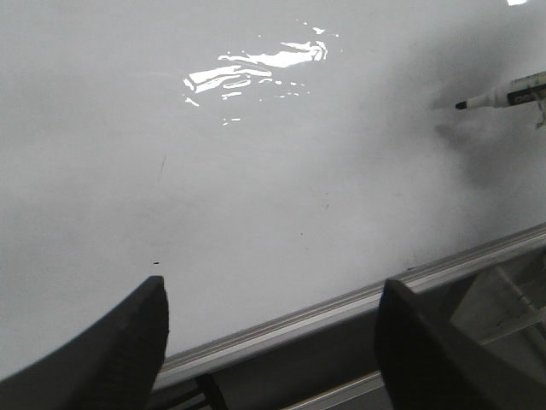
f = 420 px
[request] right shift needed to reach the marker?
A. Yes
B. No
[reply] A.
[request] What's the z-distance of the marker from the camera?
A. 24.2cm
B. 43.0cm
[reply] A.
[request] To aim straight at the marker, how far up or down in the gripper's frame should the gripper travel?
A. 3.9cm down
B. 3.9cm up
[reply] B.
